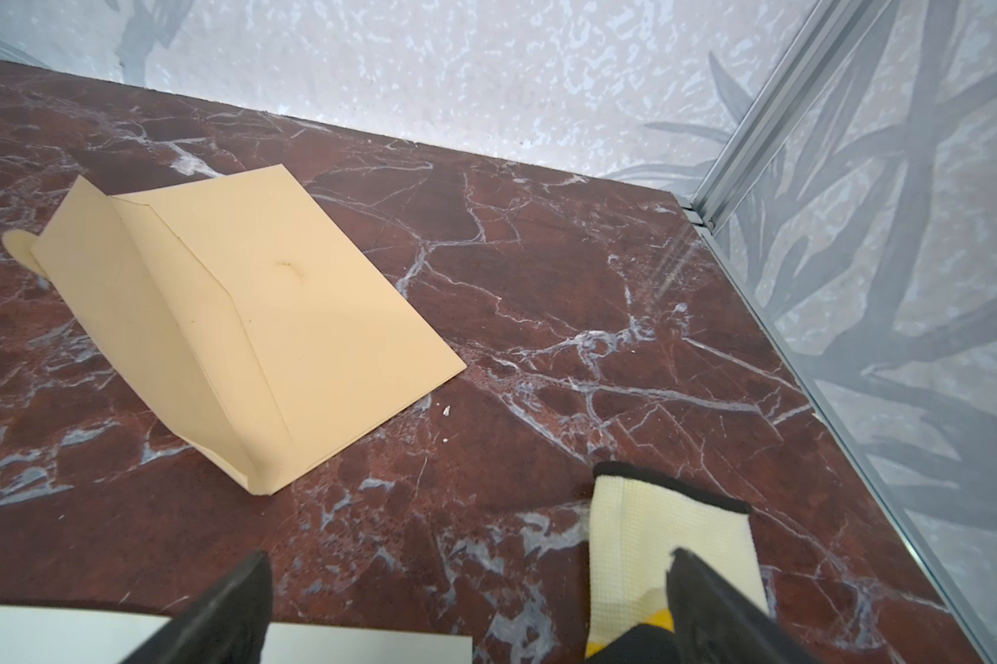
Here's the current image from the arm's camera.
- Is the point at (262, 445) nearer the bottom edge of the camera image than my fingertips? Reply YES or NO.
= NO
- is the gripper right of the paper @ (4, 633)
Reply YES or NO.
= YES
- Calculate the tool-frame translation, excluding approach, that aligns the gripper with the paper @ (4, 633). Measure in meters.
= 0.144 left, 0.042 down
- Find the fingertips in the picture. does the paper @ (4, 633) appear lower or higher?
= lower
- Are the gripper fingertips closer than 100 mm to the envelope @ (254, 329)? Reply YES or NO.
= NO
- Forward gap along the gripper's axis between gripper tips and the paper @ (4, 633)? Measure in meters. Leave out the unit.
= 0.008
